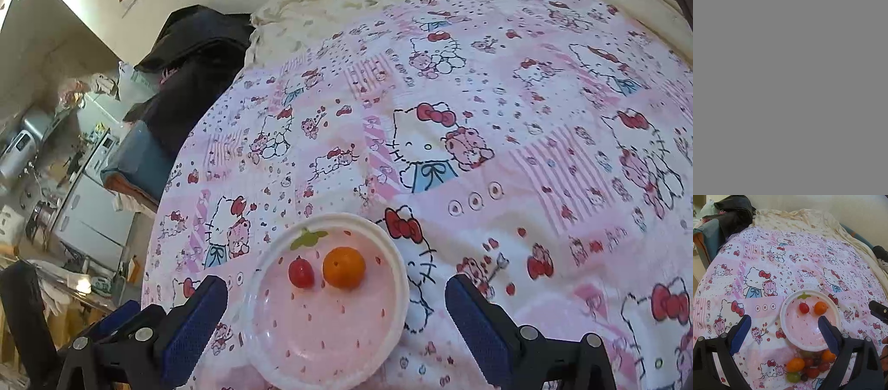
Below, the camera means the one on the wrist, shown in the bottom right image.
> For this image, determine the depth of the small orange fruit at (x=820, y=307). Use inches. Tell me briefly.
It's about 10.7 inches away.
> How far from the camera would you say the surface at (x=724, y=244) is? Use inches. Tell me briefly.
11.5 inches, roughly.
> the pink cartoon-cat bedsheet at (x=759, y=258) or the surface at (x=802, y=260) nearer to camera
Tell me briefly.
The pink cartoon-cat bedsheet at (x=759, y=258) is closer.
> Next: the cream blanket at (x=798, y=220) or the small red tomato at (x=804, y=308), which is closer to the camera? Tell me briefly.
That's the small red tomato.
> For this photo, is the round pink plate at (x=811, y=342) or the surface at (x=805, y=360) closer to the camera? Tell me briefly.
It's the surface at (x=805, y=360).
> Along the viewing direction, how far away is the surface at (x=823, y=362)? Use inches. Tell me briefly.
7.3 inches or so.
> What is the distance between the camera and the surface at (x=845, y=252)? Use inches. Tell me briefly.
Approximately 24.8 inches.
